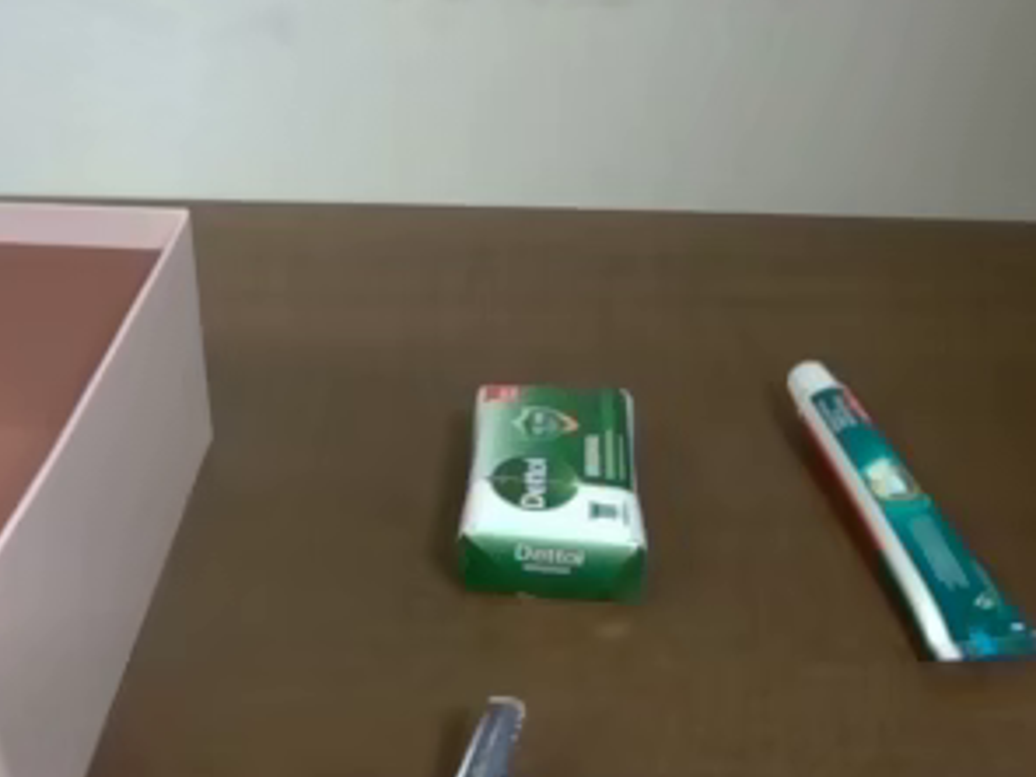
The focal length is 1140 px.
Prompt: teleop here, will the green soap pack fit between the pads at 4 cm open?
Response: no

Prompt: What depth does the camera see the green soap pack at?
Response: 34.9 cm

